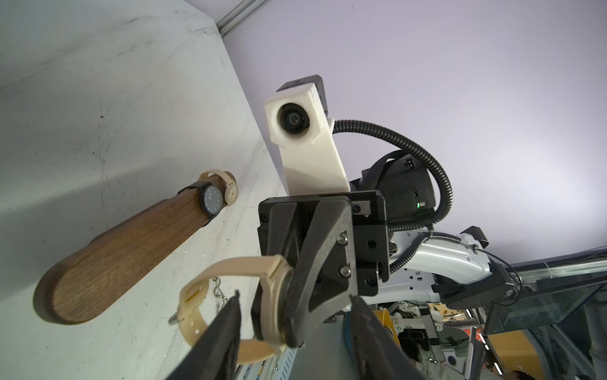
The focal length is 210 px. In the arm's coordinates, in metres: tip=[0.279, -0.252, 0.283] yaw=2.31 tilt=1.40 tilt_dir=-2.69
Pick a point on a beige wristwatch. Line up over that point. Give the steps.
Beige wristwatch: at (271, 296)
Spot straight below the gripper: (298, 308)
Error right in the image ≈ -0.014 m
Error up in the image ≈ 0.002 m
Image right, in the arm's axes = (cos(yaw), sin(yaw)) = (cos(2.31), sin(2.31)) = (-0.674, 0.739)
Image up, in the arm's axes = (-sin(yaw), cos(yaw)) = (-0.739, -0.674)
Move = error right · image right + error up · image up = -0.014 · (-0.674, 0.739) + 0.002 · (-0.739, -0.674) = (0.008, -0.012) m
Goal = tip + move = (0.279, -0.252) + (0.008, -0.012) = (0.287, -0.264) m
Length of the move = √(0.008² + (-0.012)²) = 0.014 m
Lined up already (within 0.02 m)? 0.014 < 0.02, so yes
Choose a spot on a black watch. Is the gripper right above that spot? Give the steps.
Black watch: at (210, 200)
Spot straight below the gripper: (298, 308)
Error right in the image ≈ 0.045 m, ignoring height (the point only appears left of the landing spot because of the viewpoint)
Error up in the image ≈ 0.166 m
Image right, in the arm's axes = (cos(yaw), sin(yaw)) = (cos(2.31), sin(2.31)) = (-0.674, 0.739)
Image up, in the arm's axes = (-sin(yaw), cos(yaw)) = (-0.739, -0.674)
Move = error right · image right + error up · image up = 0.045 · (-0.674, 0.739) + 0.166 · (-0.739, -0.674) = (-0.153, -0.079) m
Goal = tip + move = (0.279, -0.252) + (-0.153, -0.079) = (0.126, -0.331) m
Length of the move = √((-0.153)² + (-0.079)²) = 0.172 m
Lined up (within 0.02 m)? 0.172 ≥ 0.02, so no
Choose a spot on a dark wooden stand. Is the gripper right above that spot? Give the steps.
Dark wooden stand: at (121, 250)
Spot straight below the gripper: (298, 308)
Error right in the image ≈ -0.019 m
Error up in the image ≈ 0.067 m
Image right, in the arm's axes = (cos(yaw), sin(yaw)) = (cos(2.31), sin(2.31)) = (-0.674, 0.739)
Image up, in the arm's axes = (-sin(yaw), cos(yaw)) = (-0.739, -0.674)
Move = error right · image right + error up · image up = -0.019 · (-0.674, 0.739) + 0.067 · (-0.739, -0.674) = (-0.037, -0.059) m
Goal = tip + move = (0.279, -0.252) + (-0.037, -0.059) = (0.242, -0.311) m
Length of the move = √((-0.037)² + (-0.059)²) = 0.070 m
Lined up (within 0.02 m)? 0.070 ≥ 0.02, so no
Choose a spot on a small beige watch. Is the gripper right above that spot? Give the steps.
Small beige watch: at (232, 191)
Spot straight below the gripper: (298, 308)
Error right in the image ≈ 0.074 m, ignoring height (the point only appears left of the landing spot because of the viewpoint)
Error up in the image ≈ 0.206 m
Image right, in the arm's axes = (cos(yaw), sin(yaw)) = (cos(2.31), sin(2.31)) = (-0.674, 0.739)
Image up, in the arm's axes = (-sin(yaw), cos(yaw)) = (-0.739, -0.674)
Move = error right · image right + error up · image up = 0.074 · (-0.674, 0.739) + 0.206 · (-0.739, -0.674) = (-0.202, -0.084) m
Goal = tip + move = (0.279, -0.252) + (-0.202, -0.084) = (0.077, -0.336) m
Length of the move = √((-0.202)² + (-0.084)²) = 0.219 m
Lined up (within 0.02 m)? 0.219 ≥ 0.02, so no
